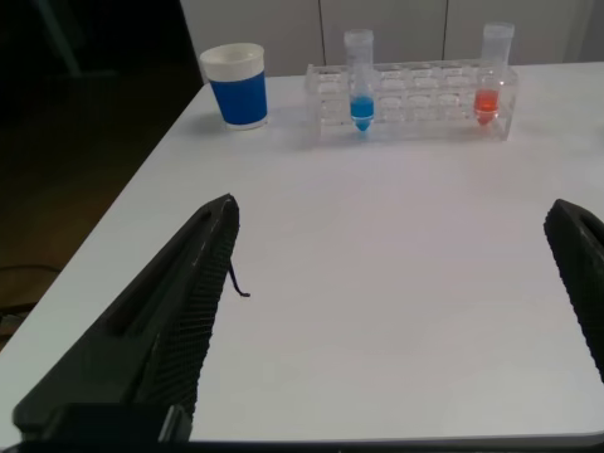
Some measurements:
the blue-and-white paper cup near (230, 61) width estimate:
0.064 m
